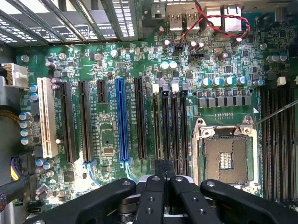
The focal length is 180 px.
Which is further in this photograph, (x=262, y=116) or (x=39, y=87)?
(x=262, y=116)

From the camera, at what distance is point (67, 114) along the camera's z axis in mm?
200

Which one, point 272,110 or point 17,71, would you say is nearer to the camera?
point 17,71

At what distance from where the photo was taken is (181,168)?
210mm

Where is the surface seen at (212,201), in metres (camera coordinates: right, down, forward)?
(0.035, 0.047, 0.097)

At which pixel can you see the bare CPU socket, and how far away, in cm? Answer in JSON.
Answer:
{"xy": [226, 159], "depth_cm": 21.2}

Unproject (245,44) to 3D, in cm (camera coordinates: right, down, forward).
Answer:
(11.2, -8.0, 20.9)

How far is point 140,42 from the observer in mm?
207

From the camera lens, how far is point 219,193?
9.4 centimetres

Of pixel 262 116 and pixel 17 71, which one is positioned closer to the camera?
pixel 17 71

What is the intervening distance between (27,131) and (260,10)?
283 millimetres

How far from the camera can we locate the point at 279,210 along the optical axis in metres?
0.08

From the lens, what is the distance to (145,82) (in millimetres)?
209

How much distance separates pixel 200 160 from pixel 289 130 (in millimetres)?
111

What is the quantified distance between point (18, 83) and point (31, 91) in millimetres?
18

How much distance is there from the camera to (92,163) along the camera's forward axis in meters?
0.20

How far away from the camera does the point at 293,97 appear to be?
211 millimetres

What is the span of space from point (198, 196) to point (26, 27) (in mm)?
194
